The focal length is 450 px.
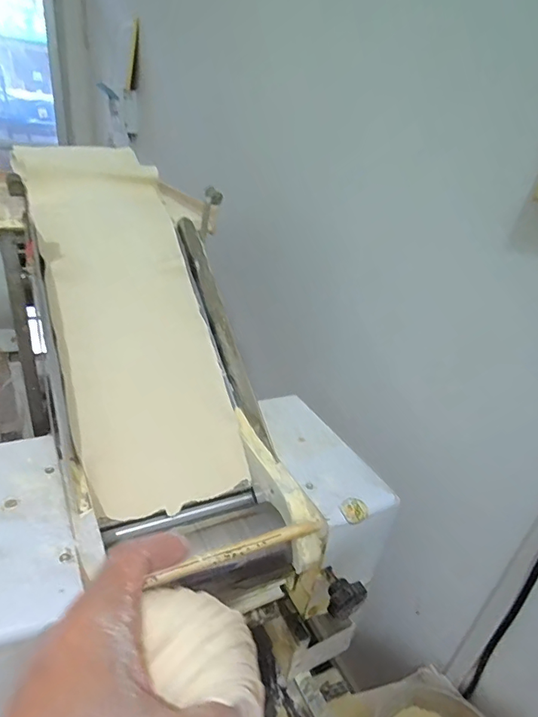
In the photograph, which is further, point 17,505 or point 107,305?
point 107,305

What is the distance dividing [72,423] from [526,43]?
0.921 m

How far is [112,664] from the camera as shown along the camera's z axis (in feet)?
0.529

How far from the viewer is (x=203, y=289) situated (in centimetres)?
93.8

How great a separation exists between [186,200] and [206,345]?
0.524 m

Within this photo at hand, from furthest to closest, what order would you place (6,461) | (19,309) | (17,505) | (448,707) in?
(19,309) → (448,707) → (6,461) → (17,505)

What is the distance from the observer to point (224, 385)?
0.857 metres

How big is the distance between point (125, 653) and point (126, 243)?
875 mm

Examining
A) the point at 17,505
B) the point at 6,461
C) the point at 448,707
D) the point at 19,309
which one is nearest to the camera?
the point at 17,505

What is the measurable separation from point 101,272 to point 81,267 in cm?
3.6

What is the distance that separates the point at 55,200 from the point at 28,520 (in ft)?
2.030

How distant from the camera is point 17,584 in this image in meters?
0.485

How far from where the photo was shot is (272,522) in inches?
26.82

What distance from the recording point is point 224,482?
775 millimetres

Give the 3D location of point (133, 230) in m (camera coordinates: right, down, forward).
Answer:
(-0.282, -0.264, 0.957)

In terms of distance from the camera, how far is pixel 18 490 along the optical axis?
0.608m

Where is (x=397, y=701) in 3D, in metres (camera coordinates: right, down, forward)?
(0.257, 0.689, 0.870)

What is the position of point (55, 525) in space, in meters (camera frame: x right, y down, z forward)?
(-0.272, 0.213, 0.561)

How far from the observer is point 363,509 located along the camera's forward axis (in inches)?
26.29

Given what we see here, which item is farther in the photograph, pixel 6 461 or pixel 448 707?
pixel 448 707

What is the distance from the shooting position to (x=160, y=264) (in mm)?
946

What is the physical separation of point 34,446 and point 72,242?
0.409 meters
